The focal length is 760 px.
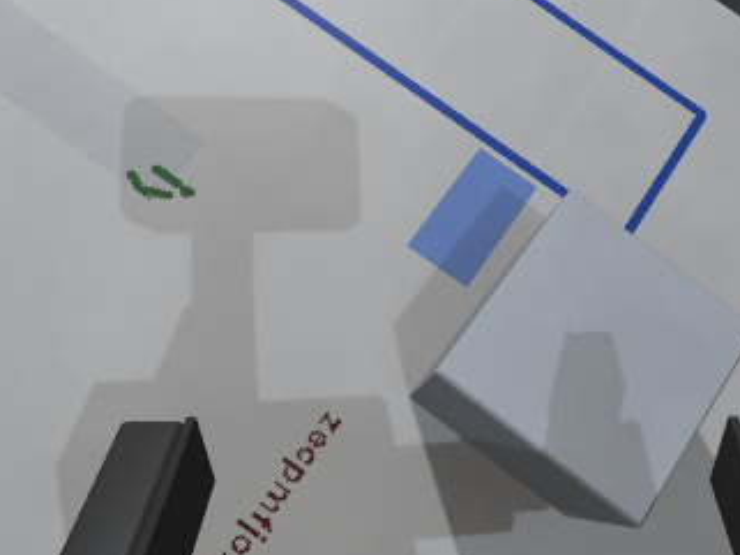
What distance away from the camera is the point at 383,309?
20.2cm

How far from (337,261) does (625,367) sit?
0.084 m

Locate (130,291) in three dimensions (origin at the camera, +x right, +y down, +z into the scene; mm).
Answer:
(-59, 3, 199)

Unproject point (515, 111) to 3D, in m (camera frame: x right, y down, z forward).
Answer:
(0.043, -0.049, 0.218)

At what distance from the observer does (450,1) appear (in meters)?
0.226

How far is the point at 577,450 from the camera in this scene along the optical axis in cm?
14.5

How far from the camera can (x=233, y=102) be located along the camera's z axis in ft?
0.702

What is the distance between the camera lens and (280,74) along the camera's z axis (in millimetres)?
217

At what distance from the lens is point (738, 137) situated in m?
0.221

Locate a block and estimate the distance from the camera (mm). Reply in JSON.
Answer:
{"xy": [586, 367], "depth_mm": 150}

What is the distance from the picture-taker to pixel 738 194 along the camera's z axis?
8.50 inches

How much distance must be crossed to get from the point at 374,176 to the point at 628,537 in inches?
4.60

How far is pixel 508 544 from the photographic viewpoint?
18.8 centimetres
